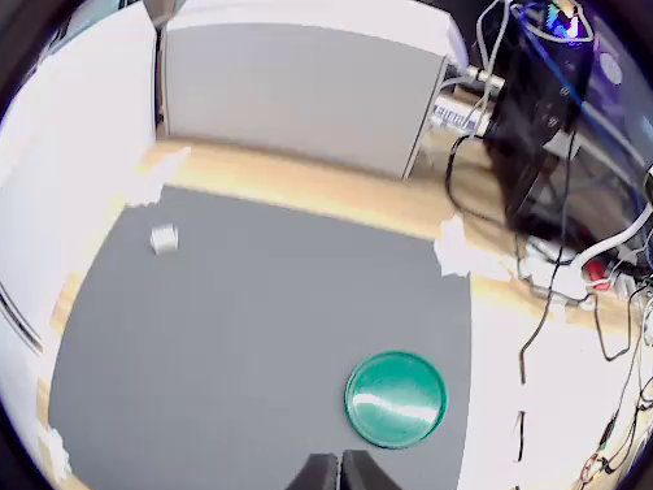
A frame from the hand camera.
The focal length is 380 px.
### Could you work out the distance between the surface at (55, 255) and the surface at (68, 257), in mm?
30

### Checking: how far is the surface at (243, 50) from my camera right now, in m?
0.337

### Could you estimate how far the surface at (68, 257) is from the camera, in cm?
28.9

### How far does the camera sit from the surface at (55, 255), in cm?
25.9

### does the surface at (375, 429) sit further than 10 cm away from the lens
Yes

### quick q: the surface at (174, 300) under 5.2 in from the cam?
No

